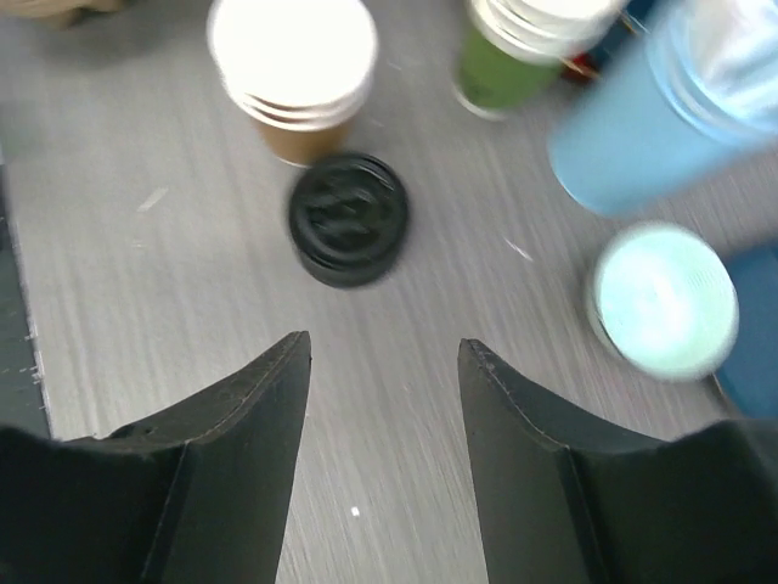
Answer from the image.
Prompt: How wide does the black lid at x=349, y=213 measure (inches)?
Response: about 3.2 inches

Prompt: Distance of the black lid at x=349, y=213 from the lens (inches)?
Response: about 12.9 inches

